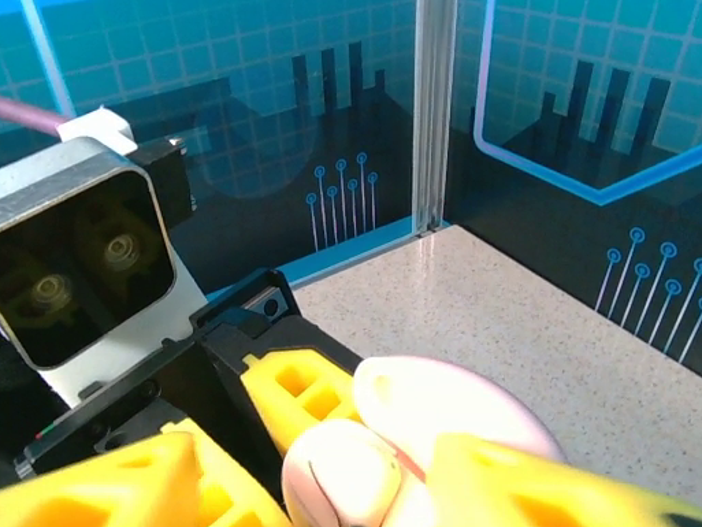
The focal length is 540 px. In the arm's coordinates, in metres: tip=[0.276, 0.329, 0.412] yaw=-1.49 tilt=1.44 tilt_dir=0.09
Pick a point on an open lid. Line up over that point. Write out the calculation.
Open lid: pixel (449, 404)
Going straight down, the gripper lands at: (317, 477)
Gap right in the image ~ 0.025 m
Gap up in the image ~ 0.007 m
Image right, in the arm's axes = (cos(yaw), sin(yaw)) = (cos(-1.49), sin(-1.49)) = (0.081, -0.997)
Image up, in the arm's axes = (-sin(yaw), cos(yaw)) = (0.997, 0.081)
Move = gap right * image right + gap up * image up = 0.025 * (0.081, -0.997) + 0.007 * (0.997, 0.081) = (0.009, -0.024) m
New position = tip + move = (0.276, 0.329) + (0.009, -0.024) = (0.285, 0.305) m
Length of the move = sqrt(0.009**2 + (-0.024)**2) = 0.026 m
Lined up to begin with (within 0.02 m)? 0.026 >= 0.02, so no
